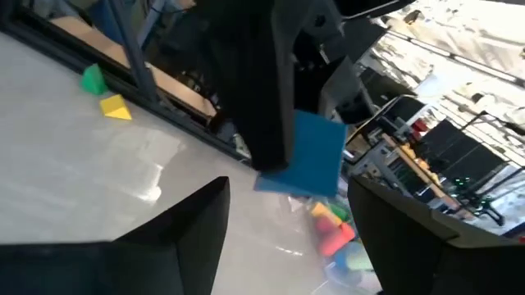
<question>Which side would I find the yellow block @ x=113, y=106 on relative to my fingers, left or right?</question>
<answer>Left.</answer>
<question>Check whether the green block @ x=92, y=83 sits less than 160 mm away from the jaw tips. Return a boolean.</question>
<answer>False</answer>
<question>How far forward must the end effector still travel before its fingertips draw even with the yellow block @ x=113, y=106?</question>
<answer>282 mm.</answer>
